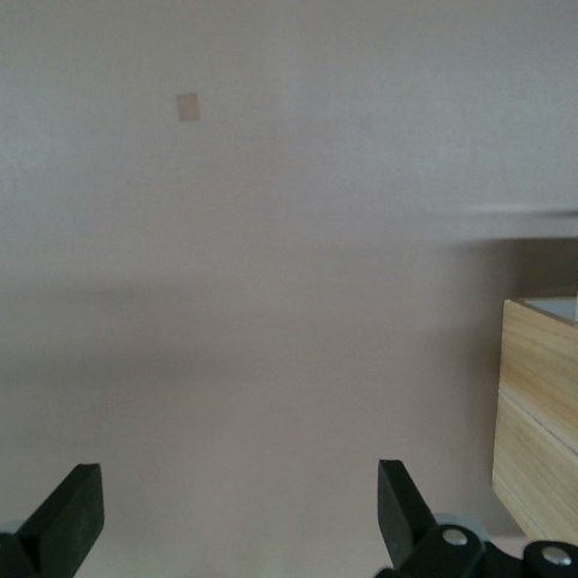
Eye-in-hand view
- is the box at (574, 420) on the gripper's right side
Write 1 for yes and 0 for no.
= 1
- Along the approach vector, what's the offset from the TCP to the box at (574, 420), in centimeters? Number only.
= 26.2
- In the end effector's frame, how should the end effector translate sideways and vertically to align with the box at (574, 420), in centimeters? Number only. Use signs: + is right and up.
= (29.2, -7.9)
